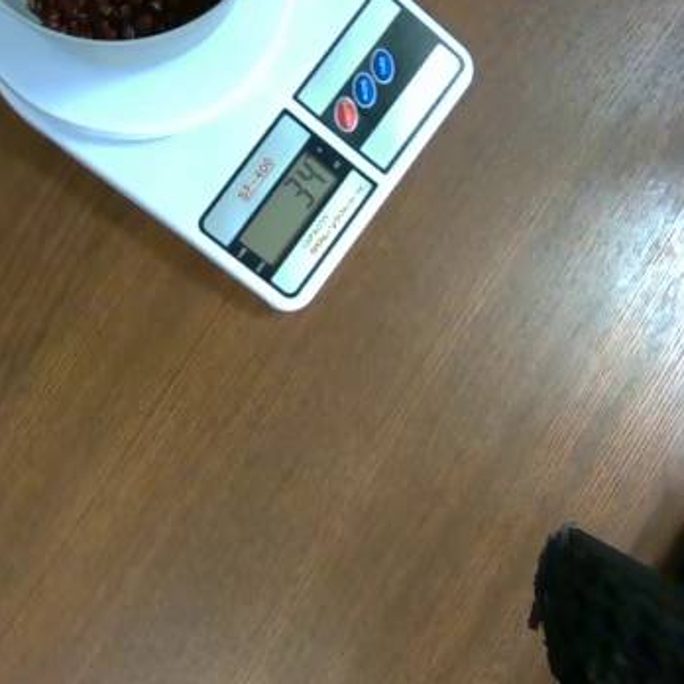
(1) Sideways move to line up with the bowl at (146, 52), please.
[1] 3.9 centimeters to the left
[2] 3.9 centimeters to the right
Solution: 1
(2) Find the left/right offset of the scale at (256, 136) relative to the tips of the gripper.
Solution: 0.3 centimeters to the right
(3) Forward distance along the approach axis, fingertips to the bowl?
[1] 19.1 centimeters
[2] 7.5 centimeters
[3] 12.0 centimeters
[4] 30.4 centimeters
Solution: 1
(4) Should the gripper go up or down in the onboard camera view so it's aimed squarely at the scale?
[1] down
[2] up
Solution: 2
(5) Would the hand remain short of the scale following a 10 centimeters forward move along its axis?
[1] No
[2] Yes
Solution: 2
